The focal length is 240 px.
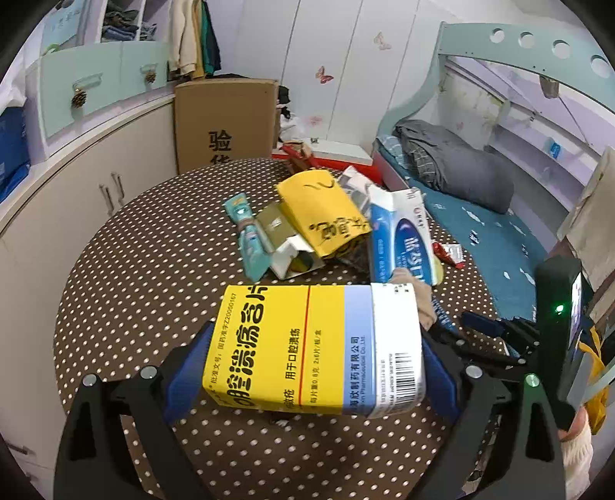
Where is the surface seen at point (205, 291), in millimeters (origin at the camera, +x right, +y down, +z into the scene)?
(-97, 39, 209)

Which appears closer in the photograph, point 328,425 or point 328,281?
point 328,425

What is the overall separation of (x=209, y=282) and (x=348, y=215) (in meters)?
0.148

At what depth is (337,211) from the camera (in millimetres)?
220

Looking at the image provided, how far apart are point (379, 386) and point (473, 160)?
5.289ft

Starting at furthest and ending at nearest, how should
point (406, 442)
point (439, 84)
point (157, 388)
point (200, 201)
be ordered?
point (439, 84) > point (200, 201) > point (406, 442) > point (157, 388)

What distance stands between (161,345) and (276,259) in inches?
5.24

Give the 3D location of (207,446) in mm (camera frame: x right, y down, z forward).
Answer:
(-70, 135, 112)

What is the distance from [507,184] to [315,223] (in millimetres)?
1727

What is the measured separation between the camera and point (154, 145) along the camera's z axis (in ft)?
2.372

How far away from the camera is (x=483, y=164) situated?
1.155m

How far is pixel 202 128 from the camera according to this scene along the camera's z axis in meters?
0.859

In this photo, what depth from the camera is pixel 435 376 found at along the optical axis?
7.1cm

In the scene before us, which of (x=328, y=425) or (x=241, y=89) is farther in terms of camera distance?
(x=241, y=89)

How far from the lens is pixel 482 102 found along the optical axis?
4.357 feet

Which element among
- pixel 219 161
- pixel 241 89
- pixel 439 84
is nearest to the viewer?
pixel 241 89

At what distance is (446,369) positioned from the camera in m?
0.067

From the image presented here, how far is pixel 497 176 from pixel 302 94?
4.705ft

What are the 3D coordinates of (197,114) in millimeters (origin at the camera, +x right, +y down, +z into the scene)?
(-464, -573, 811)

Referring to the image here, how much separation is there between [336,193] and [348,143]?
163.4 centimetres

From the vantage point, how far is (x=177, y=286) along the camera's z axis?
0.206m

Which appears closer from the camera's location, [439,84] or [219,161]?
[219,161]

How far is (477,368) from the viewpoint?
6.3 cm
